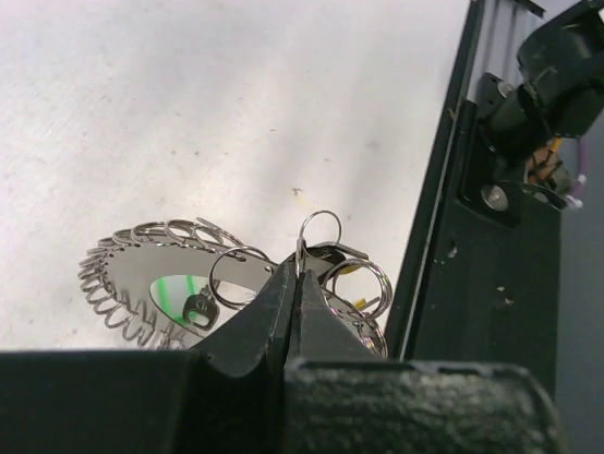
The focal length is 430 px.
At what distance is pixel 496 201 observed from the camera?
41.6cm

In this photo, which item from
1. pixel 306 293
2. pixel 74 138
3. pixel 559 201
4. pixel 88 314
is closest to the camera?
pixel 306 293

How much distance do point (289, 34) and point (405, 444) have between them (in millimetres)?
457

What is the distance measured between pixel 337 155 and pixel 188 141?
13.1cm

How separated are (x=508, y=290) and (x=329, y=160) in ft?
0.658

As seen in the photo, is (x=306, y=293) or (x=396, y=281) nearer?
(x=306, y=293)

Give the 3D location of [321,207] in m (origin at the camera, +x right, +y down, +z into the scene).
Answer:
(0.016, -0.016, 0.359)

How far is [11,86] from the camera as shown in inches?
12.55

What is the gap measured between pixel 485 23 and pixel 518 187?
0.268 meters

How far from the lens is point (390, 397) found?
0.102 ft

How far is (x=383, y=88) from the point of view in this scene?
1.462 feet

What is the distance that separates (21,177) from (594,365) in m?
0.493

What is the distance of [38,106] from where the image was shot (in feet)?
1.046

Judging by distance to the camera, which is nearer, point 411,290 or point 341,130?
point 411,290

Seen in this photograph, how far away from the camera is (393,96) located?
44.6cm

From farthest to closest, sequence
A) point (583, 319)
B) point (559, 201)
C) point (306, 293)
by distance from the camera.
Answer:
point (559, 201), point (583, 319), point (306, 293)

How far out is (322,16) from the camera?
0.463 m

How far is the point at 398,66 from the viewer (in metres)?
0.469

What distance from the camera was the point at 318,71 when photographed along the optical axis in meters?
0.426

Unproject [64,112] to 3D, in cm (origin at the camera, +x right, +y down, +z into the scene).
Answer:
(-17.8, -8.6, 32.3)

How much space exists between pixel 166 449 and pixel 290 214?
317 millimetres

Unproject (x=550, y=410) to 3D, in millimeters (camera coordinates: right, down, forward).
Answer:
(18, 14, 31)

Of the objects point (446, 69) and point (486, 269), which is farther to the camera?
point (446, 69)
